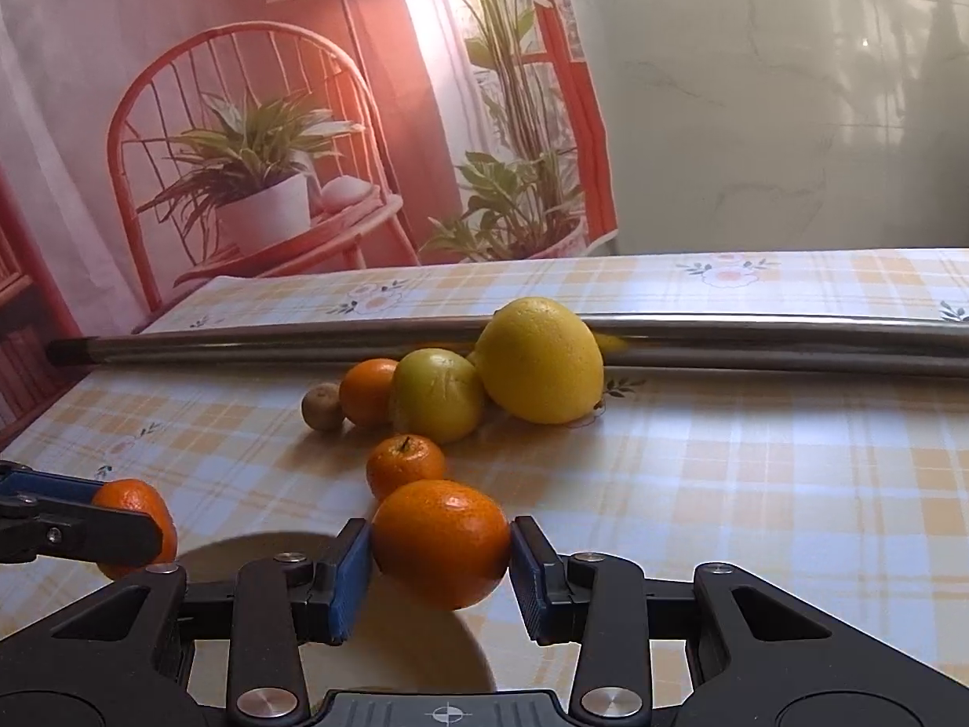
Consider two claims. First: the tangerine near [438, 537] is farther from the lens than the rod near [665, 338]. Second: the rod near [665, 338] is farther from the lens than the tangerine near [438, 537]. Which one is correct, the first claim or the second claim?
the second claim
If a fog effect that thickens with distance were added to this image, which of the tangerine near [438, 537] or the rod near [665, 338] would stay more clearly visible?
the tangerine
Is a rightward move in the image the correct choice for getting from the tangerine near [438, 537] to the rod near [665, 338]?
yes
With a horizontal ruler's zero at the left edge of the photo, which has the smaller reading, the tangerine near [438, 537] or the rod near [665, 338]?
the tangerine
